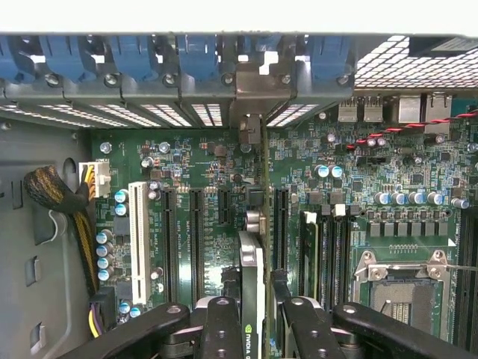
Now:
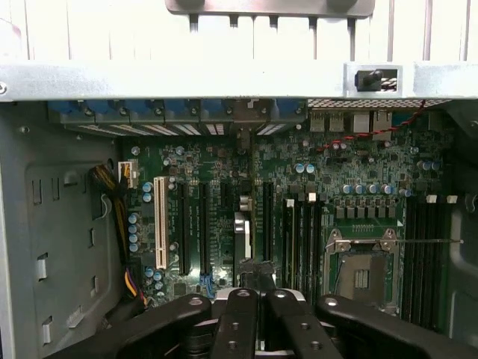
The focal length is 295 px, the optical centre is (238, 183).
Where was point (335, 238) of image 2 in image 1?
[368, 262]
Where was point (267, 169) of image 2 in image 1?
[279, 172]
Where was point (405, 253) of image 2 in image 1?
[459, 282]
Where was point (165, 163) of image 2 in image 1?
[144, 164]
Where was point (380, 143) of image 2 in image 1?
[428, 139]
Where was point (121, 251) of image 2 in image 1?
[88, 279]
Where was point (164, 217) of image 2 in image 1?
[143, 235]
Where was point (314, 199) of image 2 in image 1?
[342, 212]
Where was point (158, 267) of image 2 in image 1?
[136, 301]
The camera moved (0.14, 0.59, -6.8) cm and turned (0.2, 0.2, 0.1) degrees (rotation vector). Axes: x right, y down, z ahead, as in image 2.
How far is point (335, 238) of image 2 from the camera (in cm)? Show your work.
In image 1: (368, 262)
Lens distortion: small
Corrected for the turn = (368, 262) rotated by (-0.2, -0.2, -0.1) degrees = (367, 263)
Shift in x = 367 - 335 = 32 px
Pixels from centre = 367 - 238 = 129 px
Depth = (focal length * move right - pixels from centre * move ahead) / shift = (295 * 0.14 - 129 * (-6.8)) / 32 = (41.3 - (-877.2)) / 32 = 918.5 / 32 = 28.7 cm
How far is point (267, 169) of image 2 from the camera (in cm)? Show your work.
In image 1: (279, 172)
Lens distortion: small
Corrected for the turn = (279, 172) rotated by (-0.2, -0.2, -0.1) degrees = (278, 173)
Shift in x = 278 - 267 = 11 px
Pixels from centre = 278 - 238 = 40 px
Depth = (focal length * move right - pixels from centre * move ahead) / shift = (295 * 0.14 - 40 * (-6.8)) / 11 = (41.3 - (-272)) / 11 = 313.3 / 11 = 28.5 cm
